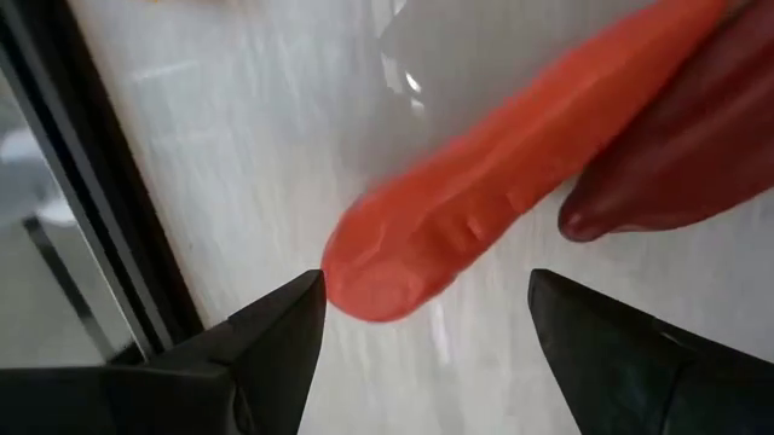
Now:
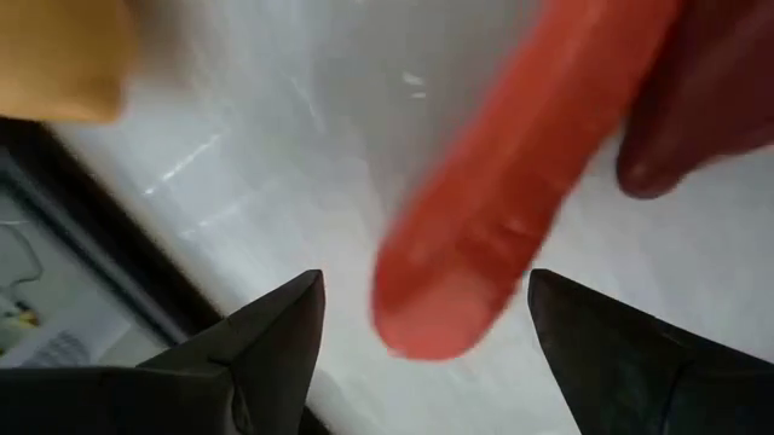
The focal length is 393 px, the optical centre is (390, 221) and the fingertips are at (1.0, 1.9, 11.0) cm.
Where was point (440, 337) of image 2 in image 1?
[378, 302]
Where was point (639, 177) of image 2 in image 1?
[575, 224]
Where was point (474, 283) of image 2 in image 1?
[425, 263]
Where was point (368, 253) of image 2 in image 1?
[334, 217]
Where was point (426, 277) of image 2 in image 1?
[386, 247]
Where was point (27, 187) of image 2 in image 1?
[24, 44]
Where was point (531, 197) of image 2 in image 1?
[492, 208]
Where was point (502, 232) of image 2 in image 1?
[463, 227]
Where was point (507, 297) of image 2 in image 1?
[444, 284]
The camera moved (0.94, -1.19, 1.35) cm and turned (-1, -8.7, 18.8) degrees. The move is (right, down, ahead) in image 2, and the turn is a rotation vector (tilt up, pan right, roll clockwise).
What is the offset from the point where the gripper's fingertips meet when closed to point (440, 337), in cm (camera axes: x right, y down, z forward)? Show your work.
Same point in image 1: (378, 302)
Lens distortion: small
Without the rotation = (378, 302) rotated by (1, 8.7, -18.8) degrees = (463, 286)
Disparity in y = 286 − 337 = -51 px
Pixels from centre = 286 − 221 = 65 px
Depth = (focal length × move down − pixels from centre × move ahead) ÷ disparity = (393 × (-1.19) − 65 × 1.35) ÷ (-51) = (-467.67 − 87.75) ÷ (-51) = -555.42 ÷ (-51) = 10.9 cm
Right of the camera = (x − centre x) × depth ÷ focal length = (440 − 390) × 10.9 ÷ 393 = 1.4 cm
Down from the camera = (y − centre y) × depth ÷ focal length = (337 − 221) × 10.9 ÷ 393 = 3.2 cm
Offset = (right, down, depth) − fingertips = (1.4, 3.2, 10.9) − (1.0, 1.9, 11.0) = (0.4, 1.3, -0.1) cm
Between the fingers? maybe
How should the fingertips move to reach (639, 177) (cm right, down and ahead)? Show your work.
Same point in image 1: (575, 224)
Lens distortion: small
Without the rotation = (575, 224) rotated by (1, 8.7, -18.8) degrees = (642, 142)
Disparity in y = 142 − 177 = -35 px
Pixels from centre = 142 − 221 = -79 px
Depth = (focal length × move down − pixels from centre × move ahead) ÷ disparity = (393 × (-1.19) − (-79) × 1.35) ÷ (-35) = (-467.67 − (-106.65)) ÷ (-35) = -361.02 ÷ (-35) = 10.3 cm
Right of the camera = (x − centre x) × depth ÷ focal length = (639 − 390) × 10.3 ÷ 393 = 6.5 cm
Down from the camera = (y − centre y) × depth ÷ focal length = (177 − 221) × 10.3 ÷ 393 = -1.2 cm
Offset = (right, down, depth) − fingertips = (6.5, -1.2, 10.3) − (1.0, 1.9, 11.0) = (5.5, -3.1, -0.7) cm
Between the fingers? no
